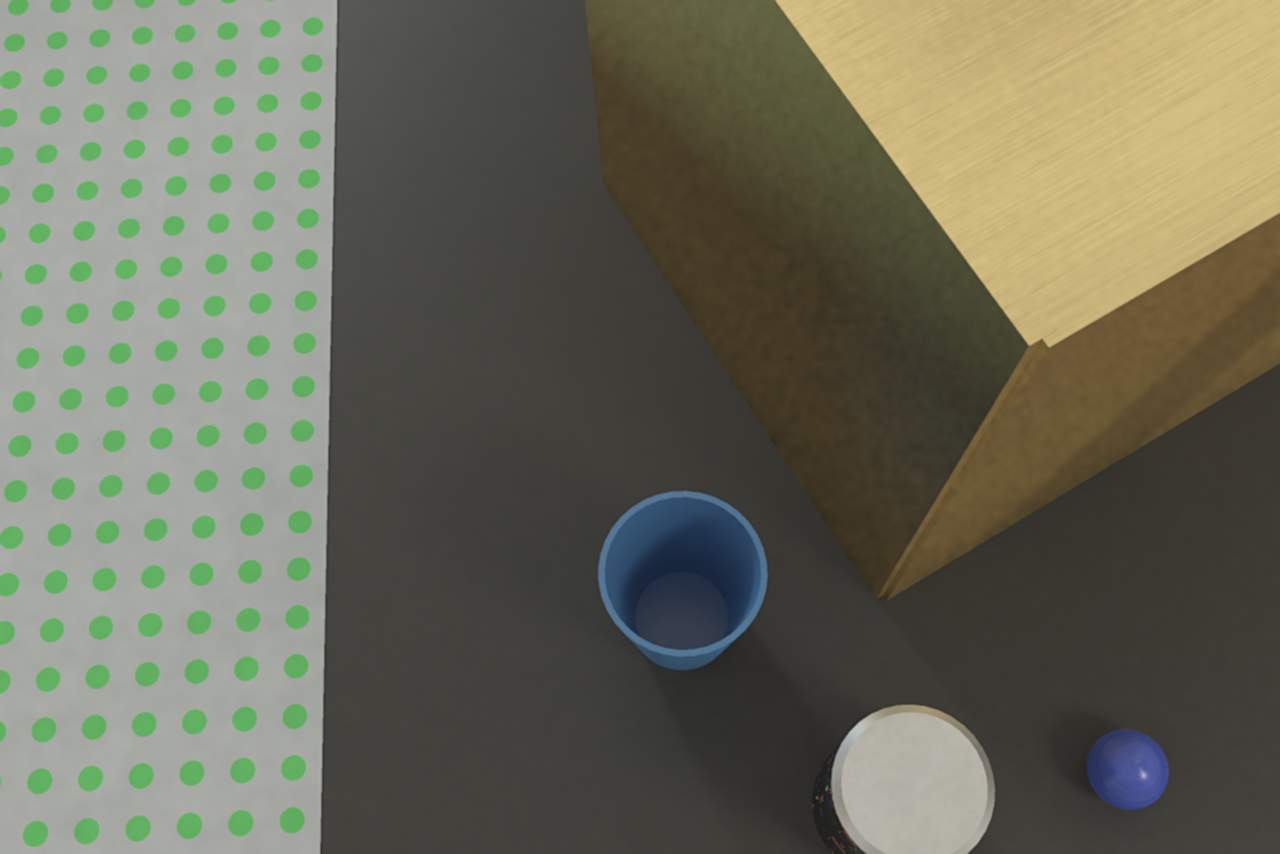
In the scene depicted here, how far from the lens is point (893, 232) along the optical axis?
20.10 inches

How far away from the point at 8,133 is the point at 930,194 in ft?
5.767

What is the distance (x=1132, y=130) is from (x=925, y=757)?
0.313m

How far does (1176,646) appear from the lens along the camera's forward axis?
0.795 metres

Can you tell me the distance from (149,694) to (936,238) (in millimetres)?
1431

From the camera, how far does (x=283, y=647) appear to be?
1709 mm

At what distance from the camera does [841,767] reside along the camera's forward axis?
0.671m

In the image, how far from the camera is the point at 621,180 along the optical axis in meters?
0.844

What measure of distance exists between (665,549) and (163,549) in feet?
3.729

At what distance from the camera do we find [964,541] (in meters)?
0.767

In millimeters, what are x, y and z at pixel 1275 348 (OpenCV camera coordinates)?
(334, -41, 774)

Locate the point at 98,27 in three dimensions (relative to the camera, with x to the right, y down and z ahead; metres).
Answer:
(-0.730, -0.539, 1.988)

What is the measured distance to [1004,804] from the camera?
30.33 inches

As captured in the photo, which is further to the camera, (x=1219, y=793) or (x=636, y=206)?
(x=636, y=206)

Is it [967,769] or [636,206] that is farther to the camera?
[636,206]

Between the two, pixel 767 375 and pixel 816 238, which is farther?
pixel 767 375

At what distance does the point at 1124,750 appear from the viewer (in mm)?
741
